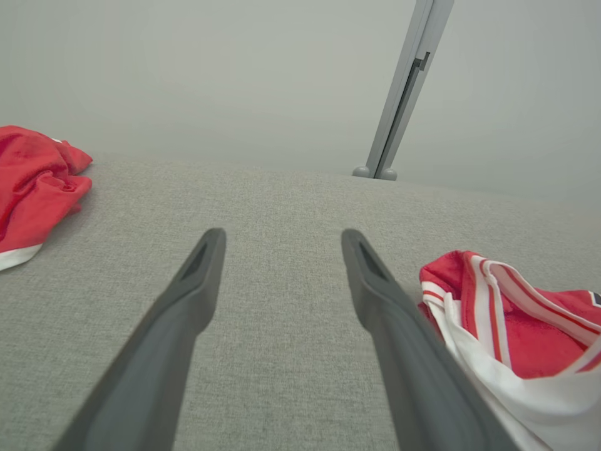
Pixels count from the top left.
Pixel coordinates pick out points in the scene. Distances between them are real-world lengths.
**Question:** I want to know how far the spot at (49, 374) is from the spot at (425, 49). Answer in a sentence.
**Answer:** The distance separating the spot at (49, 374) and the spot at (425, 49) is roughly 28.1 inches.

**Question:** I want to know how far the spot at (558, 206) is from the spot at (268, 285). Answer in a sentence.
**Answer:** The distance separating the spot at (558, 206) and the spot at (268, 285) is roughly 19.2 inches.

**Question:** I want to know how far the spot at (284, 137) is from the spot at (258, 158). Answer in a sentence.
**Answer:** The distance separating the spot at (284, 137) and the spot at (258, 158) is roughly 3.2 inches.

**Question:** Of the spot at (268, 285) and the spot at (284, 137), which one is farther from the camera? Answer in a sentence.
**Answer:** Of the spot at (284, 137) and the spot at (268, 285), the one with the larger depth is the spot at (284, 137).

